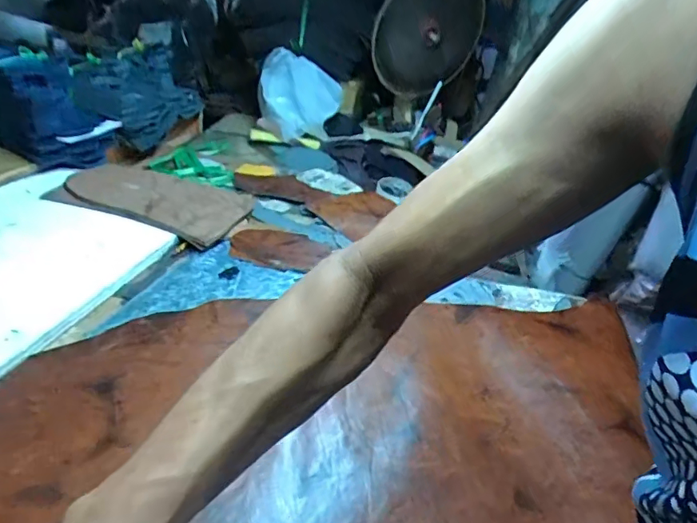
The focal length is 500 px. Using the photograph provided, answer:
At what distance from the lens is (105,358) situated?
0.55 metres

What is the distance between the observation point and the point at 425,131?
4.613 feet

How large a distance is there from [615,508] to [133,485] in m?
0.41

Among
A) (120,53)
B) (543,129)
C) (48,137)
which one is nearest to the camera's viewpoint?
(543,129)

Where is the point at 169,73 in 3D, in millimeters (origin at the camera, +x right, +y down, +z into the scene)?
(-463, -484, 1299)

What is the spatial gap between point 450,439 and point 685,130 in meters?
0.37

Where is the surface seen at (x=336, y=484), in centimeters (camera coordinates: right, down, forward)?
(-1.1, 20.1, 45.3)

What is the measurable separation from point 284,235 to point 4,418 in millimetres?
482

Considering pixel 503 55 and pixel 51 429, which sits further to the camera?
pixel 503 55

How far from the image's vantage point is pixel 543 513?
1.455 feet

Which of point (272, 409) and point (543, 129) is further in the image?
point (272, 409)

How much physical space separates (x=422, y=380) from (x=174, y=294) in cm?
35.0

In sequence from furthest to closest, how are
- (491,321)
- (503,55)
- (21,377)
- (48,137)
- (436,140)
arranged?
(503,55), (436,140), (48,137), (491,321), (21,377)

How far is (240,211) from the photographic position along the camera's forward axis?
0.89 m

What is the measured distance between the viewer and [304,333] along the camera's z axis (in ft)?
1.05

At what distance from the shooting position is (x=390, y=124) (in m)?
1.59

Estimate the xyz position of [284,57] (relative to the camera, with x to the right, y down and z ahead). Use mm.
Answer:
(-174, -553, 1361)

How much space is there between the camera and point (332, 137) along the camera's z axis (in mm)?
1399

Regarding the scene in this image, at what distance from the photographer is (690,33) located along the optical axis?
0.21 meters

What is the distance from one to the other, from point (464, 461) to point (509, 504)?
0.05 m

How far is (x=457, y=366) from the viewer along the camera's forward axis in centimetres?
60.5

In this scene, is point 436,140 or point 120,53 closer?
point 120,53

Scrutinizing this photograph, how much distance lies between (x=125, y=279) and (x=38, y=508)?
34.4 centimetres
